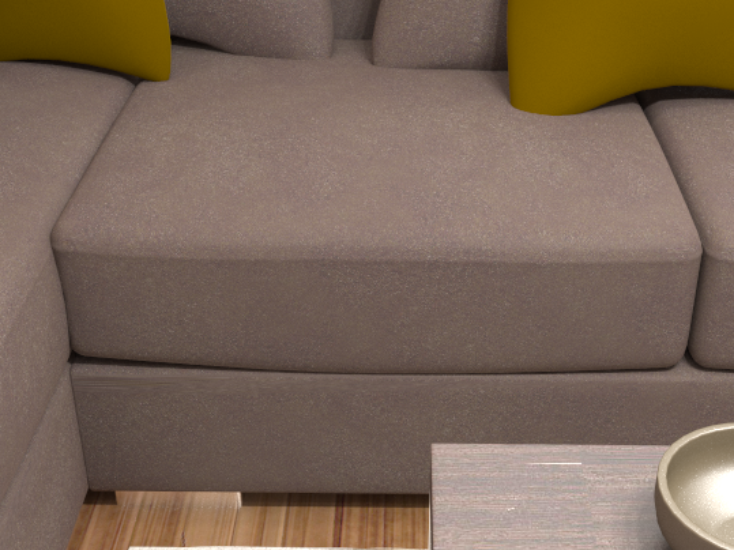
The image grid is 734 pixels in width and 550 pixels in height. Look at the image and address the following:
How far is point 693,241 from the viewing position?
182 centimetres

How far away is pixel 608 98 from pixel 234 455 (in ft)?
3.05

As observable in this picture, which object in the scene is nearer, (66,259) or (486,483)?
(486,483)

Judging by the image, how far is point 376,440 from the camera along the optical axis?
2.00m

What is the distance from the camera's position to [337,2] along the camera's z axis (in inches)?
105

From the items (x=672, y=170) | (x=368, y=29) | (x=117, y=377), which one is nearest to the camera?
(x=117, y=377)

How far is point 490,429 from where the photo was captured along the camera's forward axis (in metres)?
1.98

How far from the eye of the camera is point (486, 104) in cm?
222

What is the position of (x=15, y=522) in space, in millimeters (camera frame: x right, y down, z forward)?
(-489, 344, 1681)

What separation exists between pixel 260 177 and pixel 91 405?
463 mm

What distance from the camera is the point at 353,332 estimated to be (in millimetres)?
1887

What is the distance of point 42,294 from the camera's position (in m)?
1.79

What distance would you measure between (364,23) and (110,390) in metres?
1.10

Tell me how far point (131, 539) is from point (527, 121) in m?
1.00

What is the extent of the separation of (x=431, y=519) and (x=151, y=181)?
90cm

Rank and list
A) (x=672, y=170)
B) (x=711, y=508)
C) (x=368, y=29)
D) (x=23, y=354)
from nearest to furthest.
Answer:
(x=711, y=508) < (x=23, y=354) < (x=672, y=170) < (x=368, y=29)

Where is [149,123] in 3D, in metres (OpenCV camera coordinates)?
(-0.39, -0.27, 2.19)

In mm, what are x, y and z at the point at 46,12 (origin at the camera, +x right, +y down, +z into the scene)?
(-608, -496, 2369)

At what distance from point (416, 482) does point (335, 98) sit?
0.72 meters

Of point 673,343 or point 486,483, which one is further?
point 673,343

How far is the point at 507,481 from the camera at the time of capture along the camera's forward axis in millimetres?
1274

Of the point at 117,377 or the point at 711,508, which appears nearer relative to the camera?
the point at 711,508

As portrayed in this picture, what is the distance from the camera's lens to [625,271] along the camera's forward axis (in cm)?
183
